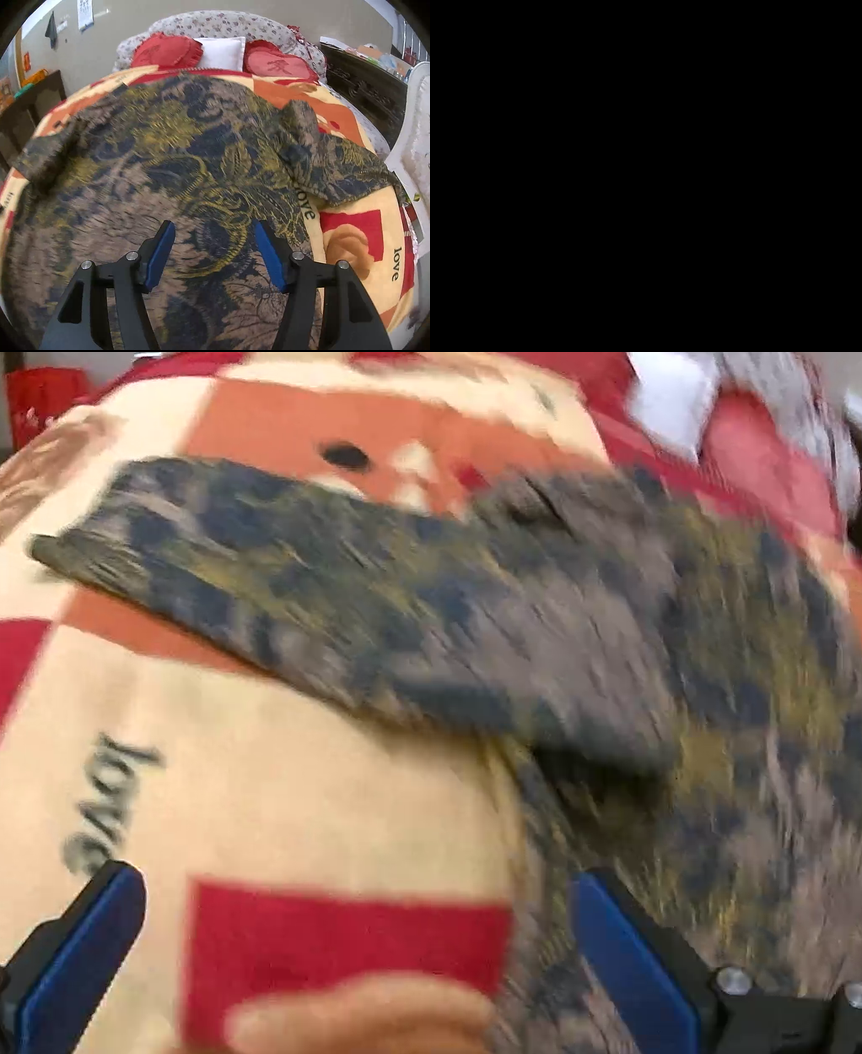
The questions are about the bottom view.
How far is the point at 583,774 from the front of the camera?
22.1 centimetres

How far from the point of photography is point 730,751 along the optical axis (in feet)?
0.90

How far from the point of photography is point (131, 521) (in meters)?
0.22

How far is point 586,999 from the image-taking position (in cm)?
16.3

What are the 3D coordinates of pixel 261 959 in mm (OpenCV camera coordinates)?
(-53, 84, 147)

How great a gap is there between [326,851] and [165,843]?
58mm

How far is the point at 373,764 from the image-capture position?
20.5cm

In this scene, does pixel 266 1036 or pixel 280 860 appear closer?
pixel 266 1036

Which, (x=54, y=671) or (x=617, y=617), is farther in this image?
(x=617, y=617)

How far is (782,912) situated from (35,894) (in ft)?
1.11

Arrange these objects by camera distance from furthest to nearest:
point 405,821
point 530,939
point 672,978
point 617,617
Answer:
point 617,617 > point 405,821 > point 530,939 > point 672,978

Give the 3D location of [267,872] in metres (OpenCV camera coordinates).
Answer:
(-0.056, 0.059, 0.165)

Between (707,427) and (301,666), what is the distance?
98.5 centimetres

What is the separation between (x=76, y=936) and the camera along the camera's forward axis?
69 mm

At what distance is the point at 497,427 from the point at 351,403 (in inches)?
4.39

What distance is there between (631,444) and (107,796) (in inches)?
20.69

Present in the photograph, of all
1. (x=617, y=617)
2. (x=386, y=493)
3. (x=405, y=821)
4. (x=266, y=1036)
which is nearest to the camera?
(x=266, y=1036)

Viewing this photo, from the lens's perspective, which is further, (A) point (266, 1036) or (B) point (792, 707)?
(B) point (792, 707)

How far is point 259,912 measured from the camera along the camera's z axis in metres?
0.16

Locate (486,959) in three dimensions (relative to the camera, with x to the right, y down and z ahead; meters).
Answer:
(0.023, 0.094, 0.176)

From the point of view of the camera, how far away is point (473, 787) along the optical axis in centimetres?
21.5

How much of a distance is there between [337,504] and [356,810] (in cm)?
17.0

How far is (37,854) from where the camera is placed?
0.13 meters
